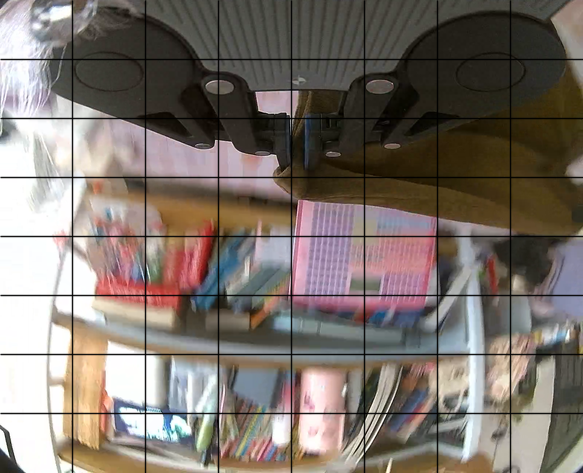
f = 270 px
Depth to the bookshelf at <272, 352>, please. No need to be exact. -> about 54 centimeters
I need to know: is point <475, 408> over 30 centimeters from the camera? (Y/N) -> Y
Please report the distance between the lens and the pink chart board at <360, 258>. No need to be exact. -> about 54 centimeters
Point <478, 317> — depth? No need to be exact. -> about 54 centimeters
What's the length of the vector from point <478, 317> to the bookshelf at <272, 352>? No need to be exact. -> about 50 centimeters
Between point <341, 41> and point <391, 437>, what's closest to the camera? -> point <341, 41>
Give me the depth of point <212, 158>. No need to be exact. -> about 44 centimeters
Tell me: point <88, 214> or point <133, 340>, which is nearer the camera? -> point <133, 340>
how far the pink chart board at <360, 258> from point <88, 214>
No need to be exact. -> about 60 centimeters
